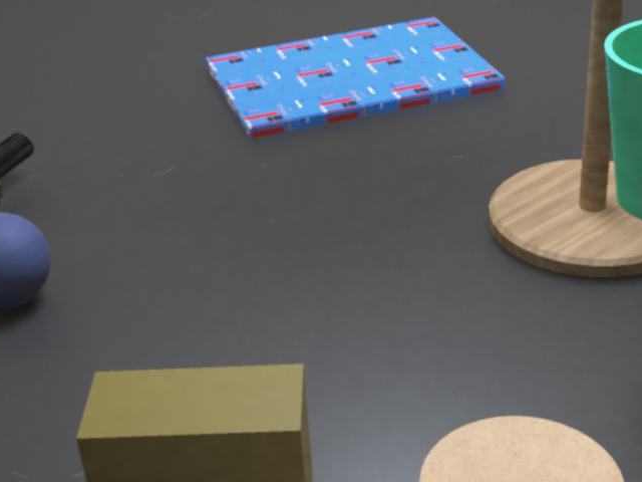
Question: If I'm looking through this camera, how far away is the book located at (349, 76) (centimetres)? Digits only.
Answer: 92.6

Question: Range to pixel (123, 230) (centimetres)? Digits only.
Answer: 76.2

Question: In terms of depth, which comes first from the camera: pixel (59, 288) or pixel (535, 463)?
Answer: pixel (535, 463)

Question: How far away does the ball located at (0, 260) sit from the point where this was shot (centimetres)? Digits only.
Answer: 65.8

